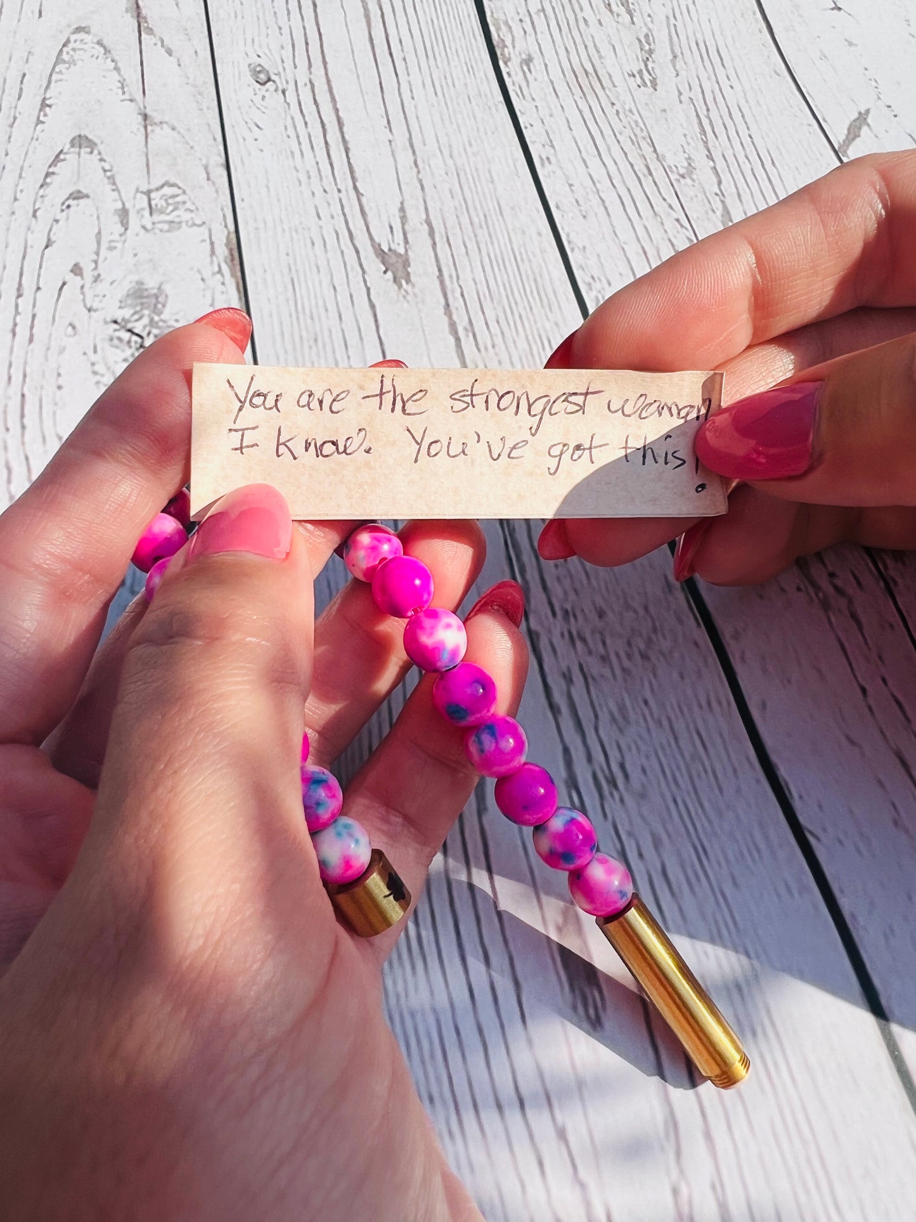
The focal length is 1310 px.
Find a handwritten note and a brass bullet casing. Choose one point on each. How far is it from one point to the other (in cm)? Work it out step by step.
Handwritten note: pixel (454, 441), depth ~ 18.7 cm
Brass bullet casing: pixel (677, 994), depth ~ 16.8 cm
Gap across the image ~ 7.9 cm
Depth gap = 18.7 - 16.8 = 1.9 cm
Total distance = sqrt(gap across the image**2 + depth gap**2) = sqrt(7.9**2 + 1.9**2) = 8.1 cm
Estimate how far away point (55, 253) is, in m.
0.228
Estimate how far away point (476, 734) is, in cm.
17.9
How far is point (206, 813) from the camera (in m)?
0.141
